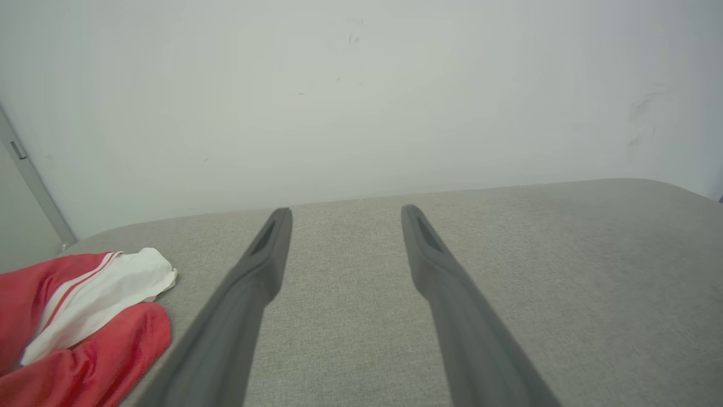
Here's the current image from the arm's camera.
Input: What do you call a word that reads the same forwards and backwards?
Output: It is called a palindrome.
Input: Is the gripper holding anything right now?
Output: No, it's empty.
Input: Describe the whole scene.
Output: Two grey gripper fingers reach over a wide, plain grey surface with a pale wall behind it. A crumpled piece of red and white fabric lies at the left, and the rest of the surface is clear. Part of what looks like a door or panel shows at the far left.
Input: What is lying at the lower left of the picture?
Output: Red and white fabric.
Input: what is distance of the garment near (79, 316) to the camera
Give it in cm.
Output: 21.8 cm
